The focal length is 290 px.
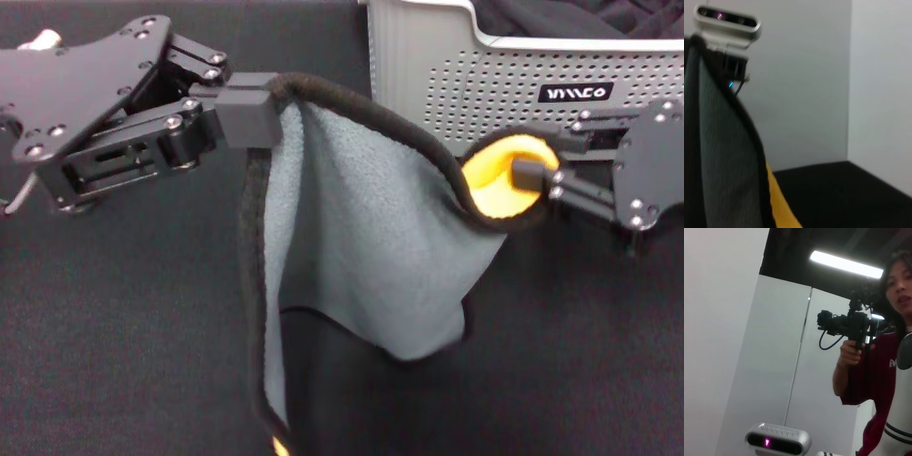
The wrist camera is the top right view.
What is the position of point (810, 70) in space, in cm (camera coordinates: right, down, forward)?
(3.5, -12.5, 83.2)

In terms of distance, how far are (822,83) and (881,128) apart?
0.708 feet

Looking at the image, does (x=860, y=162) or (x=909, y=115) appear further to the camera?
(x=860, y=162)

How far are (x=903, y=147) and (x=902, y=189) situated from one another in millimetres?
110

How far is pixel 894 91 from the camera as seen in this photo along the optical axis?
73.3 centimetres

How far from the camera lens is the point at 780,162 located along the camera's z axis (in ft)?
2.76

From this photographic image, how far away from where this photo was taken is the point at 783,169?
0.85m

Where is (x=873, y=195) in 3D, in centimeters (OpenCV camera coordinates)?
(19.6, 21.1, 74.7)

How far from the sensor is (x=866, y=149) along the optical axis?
0.85 m

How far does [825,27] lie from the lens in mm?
830

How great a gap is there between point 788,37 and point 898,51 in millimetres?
288

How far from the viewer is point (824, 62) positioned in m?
0.85

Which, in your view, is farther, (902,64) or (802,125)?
(802,125)

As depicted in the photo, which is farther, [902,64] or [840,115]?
[840,115]

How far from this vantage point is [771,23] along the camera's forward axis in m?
0.76

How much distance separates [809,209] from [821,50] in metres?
0.44

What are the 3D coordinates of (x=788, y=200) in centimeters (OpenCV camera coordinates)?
(-2.2, 21.1, 70.2)

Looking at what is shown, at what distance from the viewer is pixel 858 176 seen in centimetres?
85.1

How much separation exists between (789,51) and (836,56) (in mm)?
154

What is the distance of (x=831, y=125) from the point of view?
0.90 meters

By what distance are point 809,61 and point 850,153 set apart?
1.060 ft
